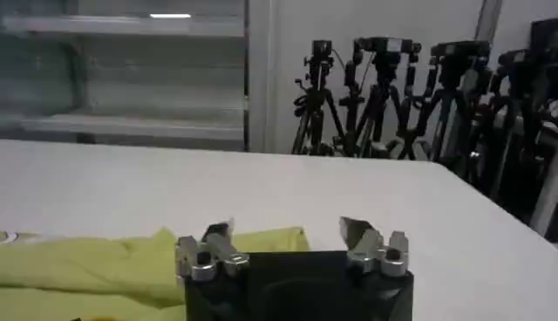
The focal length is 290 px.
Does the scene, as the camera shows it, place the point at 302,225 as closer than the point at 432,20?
Yes

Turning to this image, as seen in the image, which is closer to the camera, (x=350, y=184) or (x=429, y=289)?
(x=429, y=289)

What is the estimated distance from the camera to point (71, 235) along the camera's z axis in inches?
12.98

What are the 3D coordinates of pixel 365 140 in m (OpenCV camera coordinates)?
(0.337, -0.102, 1.168)

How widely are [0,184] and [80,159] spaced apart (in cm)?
13.1

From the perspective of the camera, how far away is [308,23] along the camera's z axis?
1.446 metres

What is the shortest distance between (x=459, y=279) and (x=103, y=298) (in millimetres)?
331

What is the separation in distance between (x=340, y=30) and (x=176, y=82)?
33.83 inches

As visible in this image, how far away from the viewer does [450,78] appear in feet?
3.688

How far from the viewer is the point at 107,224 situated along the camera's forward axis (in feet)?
1.163

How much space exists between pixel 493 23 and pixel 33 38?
207.7 centimetres

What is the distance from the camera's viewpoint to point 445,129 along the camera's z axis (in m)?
1.117

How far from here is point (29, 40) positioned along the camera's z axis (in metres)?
1.163

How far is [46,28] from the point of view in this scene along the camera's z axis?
1.038 metres

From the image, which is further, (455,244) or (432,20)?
(432,20)

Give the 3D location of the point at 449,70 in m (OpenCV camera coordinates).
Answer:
(0.651, -0.373, 1.117)

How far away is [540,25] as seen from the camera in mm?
1362

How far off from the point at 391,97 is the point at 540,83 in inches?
21.08

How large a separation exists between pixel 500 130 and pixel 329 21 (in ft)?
3.020

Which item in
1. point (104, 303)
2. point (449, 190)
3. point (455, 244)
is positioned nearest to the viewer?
point (104, 303)

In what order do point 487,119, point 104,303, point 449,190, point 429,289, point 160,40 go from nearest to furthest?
point 104,303, point 429,289, point 449,190, point 487,119, point 160,40

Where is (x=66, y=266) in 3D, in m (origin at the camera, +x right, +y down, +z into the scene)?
(-0.209, 0.097, 0.276)

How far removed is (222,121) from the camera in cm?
121.3
